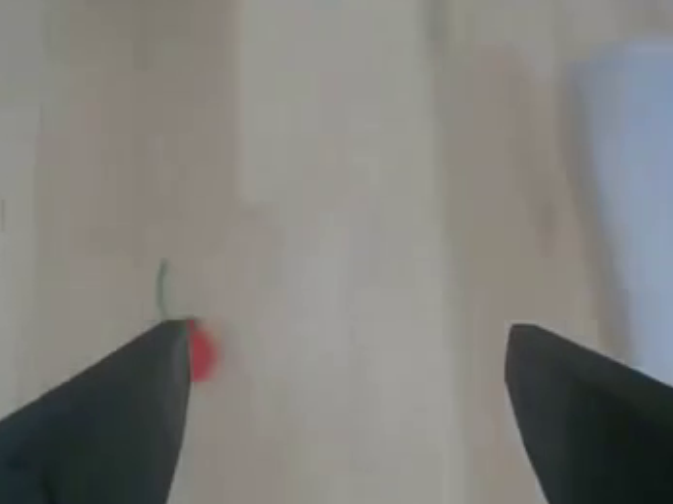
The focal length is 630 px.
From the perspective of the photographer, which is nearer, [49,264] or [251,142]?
[49,264]

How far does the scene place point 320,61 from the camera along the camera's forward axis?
0.298 m

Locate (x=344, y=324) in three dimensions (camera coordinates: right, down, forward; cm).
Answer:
(0.3, 3.1, 26.7)

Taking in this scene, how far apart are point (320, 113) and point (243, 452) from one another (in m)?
0.154

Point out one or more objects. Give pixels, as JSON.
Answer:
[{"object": "strawberry", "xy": [200, 353]}]

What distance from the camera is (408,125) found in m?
0.294

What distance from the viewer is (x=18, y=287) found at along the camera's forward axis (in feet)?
0.843

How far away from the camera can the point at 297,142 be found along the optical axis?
0.940 ft

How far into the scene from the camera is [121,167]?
0.275 meters

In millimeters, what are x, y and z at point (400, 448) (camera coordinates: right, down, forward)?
(25, 80, 256)

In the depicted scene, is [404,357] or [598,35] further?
[598,35]

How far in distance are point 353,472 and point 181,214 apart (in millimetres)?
131

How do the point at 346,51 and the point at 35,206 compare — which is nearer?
the point at 35,206

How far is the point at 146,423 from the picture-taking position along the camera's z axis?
8.8 centimetres

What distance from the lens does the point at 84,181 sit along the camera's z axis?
0.272 m

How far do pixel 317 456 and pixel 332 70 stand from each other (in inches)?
6.84

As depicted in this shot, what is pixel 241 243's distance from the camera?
272mm
